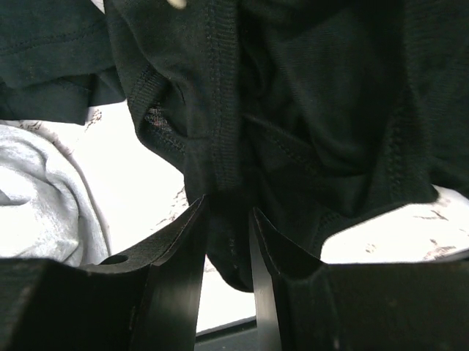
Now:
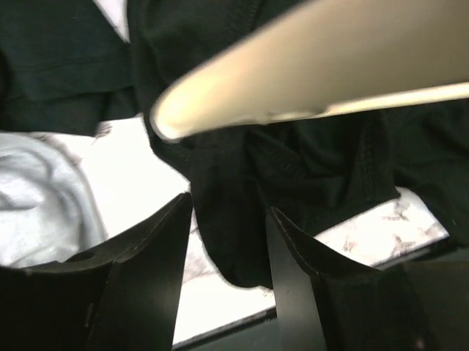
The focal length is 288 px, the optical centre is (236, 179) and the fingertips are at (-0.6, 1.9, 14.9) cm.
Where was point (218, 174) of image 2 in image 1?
[214, 169]
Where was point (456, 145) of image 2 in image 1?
out of view
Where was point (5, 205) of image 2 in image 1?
[4, 199]
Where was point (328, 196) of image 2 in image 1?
[344, 195]
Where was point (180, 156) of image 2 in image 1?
[173, 146]
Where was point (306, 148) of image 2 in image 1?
[318, 139]
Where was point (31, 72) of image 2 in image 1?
[2, 54]
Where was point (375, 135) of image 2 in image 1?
[406, 125]
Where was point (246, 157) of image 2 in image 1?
[249, 147]
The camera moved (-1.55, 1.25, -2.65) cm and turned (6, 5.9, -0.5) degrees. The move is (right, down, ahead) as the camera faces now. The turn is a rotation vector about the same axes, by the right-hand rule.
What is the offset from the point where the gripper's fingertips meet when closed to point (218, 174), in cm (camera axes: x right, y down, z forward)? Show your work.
In image 1: (214, 169)
Lens distortion: small
Without the rotation = (214, 169) rotated by (-6, -5.9, 0.5) degrees = (184, 199)
Shift in x = 184 - 218 = -34 px
Pixels from centre = 184 - 236 = -52 px
Depth = (focal length × move right - pixels from centre × move ahead) / shift = (288 × (-1.55) - (-52) × (-2.65)) / (-34) = (-446.4 - 137.8) / (-34) = -584.2 / (-34) = 17.2 cm
Right of the camera = (x - centre x) × depth / focal length = (218 - 236) × 17.2 / 288 = -1.1 cm
Down from the camera = (y - centre y) × depth / focal length = (174 - 179) × 17.2 / 288 = -0.3 cm
Offset = (right, down, depth) - fingertips = (-1.1, -0.3, 17.2) - (-0.6, 1.9, 14.9) = (-0.5, -2.2, 2.3) cm
Would closing now pinch that exact spot? no
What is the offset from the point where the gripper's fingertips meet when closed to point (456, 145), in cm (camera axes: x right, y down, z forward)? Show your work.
In image 1: out of view, so can't triangulate
Estimated depth ≈ 15.0 cm
Right of the camera ≈ 11.7 cm
Down from the camera ≈ -1.8 cm
Offset = (right, down, depth) - fingertips = (11.7, -1.8, 15.0) - (-0.6, 1.9, 14.9) = (12.3, -3.7, 0.1) cm
Would closing now pinch that exact spot? no
